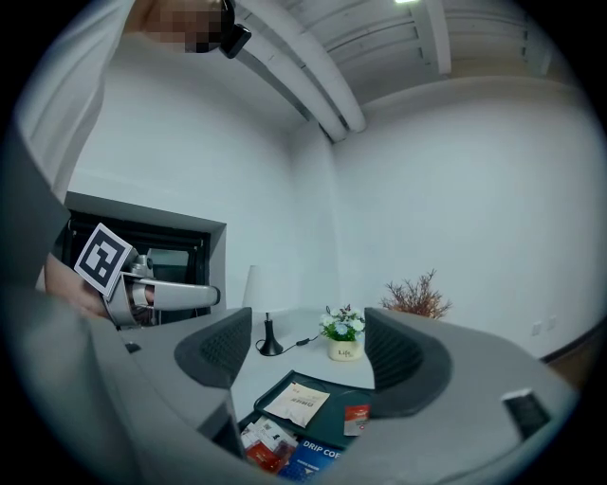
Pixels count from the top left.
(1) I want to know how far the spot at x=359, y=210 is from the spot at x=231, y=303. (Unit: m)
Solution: A string stretched from the spot at x=359, y=210 to the spot at x=231, y=303 would measure 1.109 m.
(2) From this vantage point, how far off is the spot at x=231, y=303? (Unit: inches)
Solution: The spot at x=231, y=303 sits 26.0 in from the camera.
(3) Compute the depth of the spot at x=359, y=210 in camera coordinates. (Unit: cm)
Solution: The spot at x=359, y=210 has a depth from the camera of 111.7 cm.
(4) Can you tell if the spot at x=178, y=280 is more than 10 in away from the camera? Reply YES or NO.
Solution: YES.
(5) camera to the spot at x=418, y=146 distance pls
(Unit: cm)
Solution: In camera coordinates, the spot at x=418, y=146 has a depth of 84.6 cm.
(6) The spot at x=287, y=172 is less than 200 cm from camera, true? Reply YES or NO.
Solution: YES.
